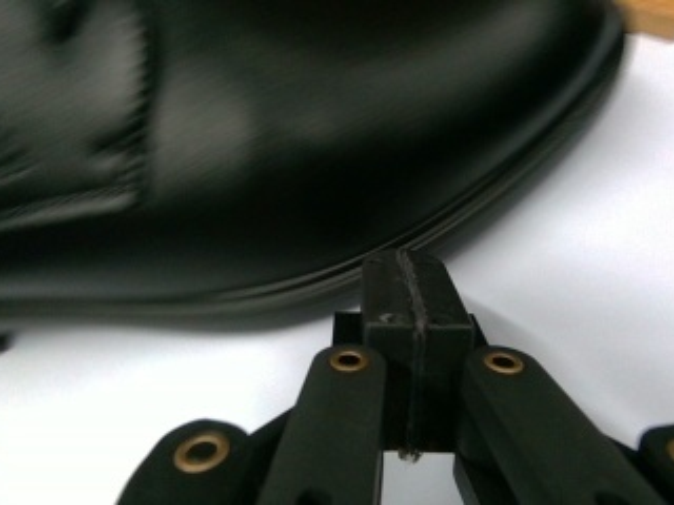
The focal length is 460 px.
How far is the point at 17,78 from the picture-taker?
4.31 inches

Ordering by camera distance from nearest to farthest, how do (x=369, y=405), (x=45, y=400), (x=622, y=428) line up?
(x=369, y=405)
(x=622, y=428)
(x=45, y=400)

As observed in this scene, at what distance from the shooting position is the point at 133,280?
0.123m

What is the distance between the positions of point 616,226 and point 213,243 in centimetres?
11.6

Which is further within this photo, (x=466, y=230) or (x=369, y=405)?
(x=466, y=230)

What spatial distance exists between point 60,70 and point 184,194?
4.0cm

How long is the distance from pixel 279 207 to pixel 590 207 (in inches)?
3.71

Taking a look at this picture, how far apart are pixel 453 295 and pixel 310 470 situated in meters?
0.042

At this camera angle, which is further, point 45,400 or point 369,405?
point 45,400

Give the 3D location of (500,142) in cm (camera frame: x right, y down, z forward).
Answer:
(4.0, -2.7, 11.0)

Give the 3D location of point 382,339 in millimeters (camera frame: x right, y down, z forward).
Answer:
(8, 14, 76)

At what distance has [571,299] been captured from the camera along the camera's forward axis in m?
0.126

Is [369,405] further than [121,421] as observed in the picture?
No

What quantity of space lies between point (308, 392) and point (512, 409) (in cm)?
2.8

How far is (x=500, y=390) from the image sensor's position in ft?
0.208

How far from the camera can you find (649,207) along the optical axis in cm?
13.4

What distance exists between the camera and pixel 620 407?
0.365 ft

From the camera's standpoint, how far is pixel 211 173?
0.114m

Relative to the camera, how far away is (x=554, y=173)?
0.145 metres

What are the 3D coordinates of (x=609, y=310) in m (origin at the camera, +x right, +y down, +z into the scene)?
(0.075, 0.016, 0.122)

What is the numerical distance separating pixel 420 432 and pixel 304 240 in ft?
0.201

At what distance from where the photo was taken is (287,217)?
0.120m

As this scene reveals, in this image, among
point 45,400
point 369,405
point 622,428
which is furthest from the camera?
point 45,400
